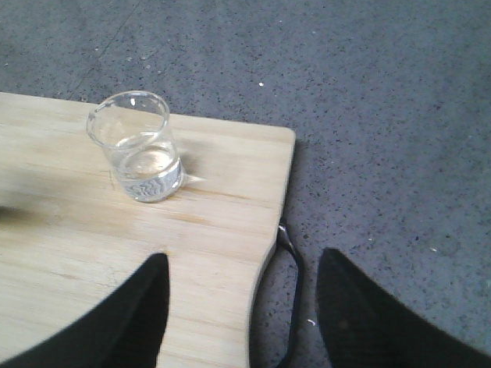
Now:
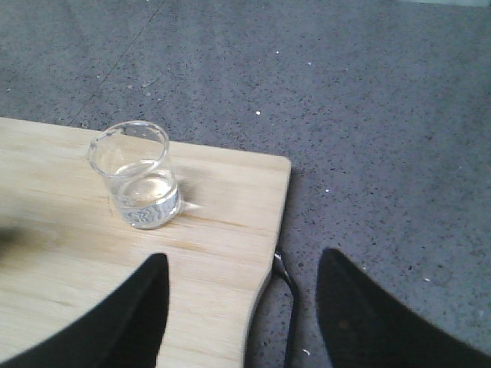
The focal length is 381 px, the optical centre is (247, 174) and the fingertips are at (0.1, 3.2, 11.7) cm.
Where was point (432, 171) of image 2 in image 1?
[440, 141]
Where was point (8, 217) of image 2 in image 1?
[9, 191]
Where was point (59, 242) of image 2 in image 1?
[62, 216]
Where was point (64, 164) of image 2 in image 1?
[64, 138]
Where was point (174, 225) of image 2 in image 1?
[177, 198]
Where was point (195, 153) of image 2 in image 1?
[197, 126]
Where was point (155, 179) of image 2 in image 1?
[156, 152]
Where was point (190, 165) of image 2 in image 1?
[192, 138]
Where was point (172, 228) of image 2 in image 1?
[175, 201]
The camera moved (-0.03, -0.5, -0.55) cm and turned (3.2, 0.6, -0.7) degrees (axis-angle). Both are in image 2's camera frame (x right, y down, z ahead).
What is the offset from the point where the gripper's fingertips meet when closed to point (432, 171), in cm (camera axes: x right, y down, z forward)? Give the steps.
Same point in image 1: (440, 141)
Lens distortion: small
With the camera's turn undone = (440, 141) rotated by (-3.2, -0.6, 0.7) degrees = (435, 165)
Shift in y = 165 - 171 = -6 px, too small to triangulate
Depth by eye ≈ 31.7 cm
Right of the camera ≈ 15.1 cm
Down from the camera ≈ -0.2 cm
From the fingertips = (right, down, depth) - fingertips = (15.1, -0.2, 31.7) - (0.1, 3.2, 11.7) = (15.0, -3.4, 20.0) cm
Between the fingers? no
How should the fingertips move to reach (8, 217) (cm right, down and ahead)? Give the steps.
Same point in image 1: (9, 191)
Lens distortion: small
With the camera's turn undone = (9, 191) rotated by (-3.2, -0.6, 0.7) degrees = (2, 210)
Shift in y = 210 - 217 = -7 px, too small to triangulate
Depth by eye ≈ 27.9 cm
Right of the camera ≈ -17.3 cm
Down from the camera ≈ 3.1 cm
From the fingertips = (right, down, depth) - fingertips = (-17.3, 3.1, 27.9) - (0.1, 3.2, 11.7) = (-17.4, -0.1, 16.2) cm
Between the fingers? no
